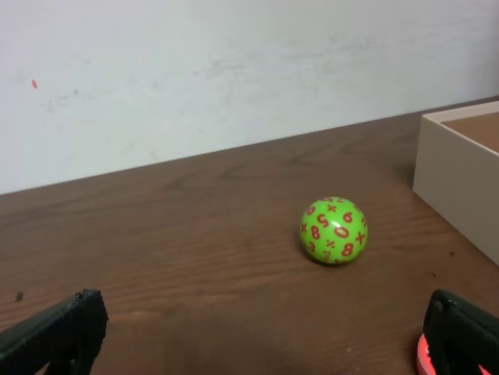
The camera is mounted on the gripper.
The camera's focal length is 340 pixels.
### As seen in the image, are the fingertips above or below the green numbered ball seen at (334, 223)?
Below

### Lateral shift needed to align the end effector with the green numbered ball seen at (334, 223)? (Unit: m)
Right by 0.069 metres

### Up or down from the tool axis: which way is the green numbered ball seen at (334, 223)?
Down

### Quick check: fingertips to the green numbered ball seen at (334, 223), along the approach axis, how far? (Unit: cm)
19.3 centimetres

